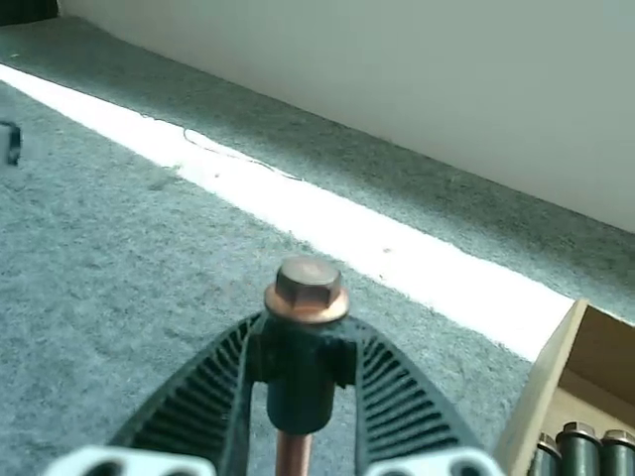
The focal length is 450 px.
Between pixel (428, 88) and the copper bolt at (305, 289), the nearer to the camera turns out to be the copper bolt at (305, 289).
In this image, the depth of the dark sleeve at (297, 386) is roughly 4 inches.
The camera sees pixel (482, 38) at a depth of 16 inches.
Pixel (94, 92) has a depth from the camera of 19 inches.
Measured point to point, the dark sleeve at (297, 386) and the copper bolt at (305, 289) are 1 inch apart.
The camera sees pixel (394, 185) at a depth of 16 inches.
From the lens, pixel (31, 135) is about 15 inches away.
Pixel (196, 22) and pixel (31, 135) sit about 10 inches from each other.
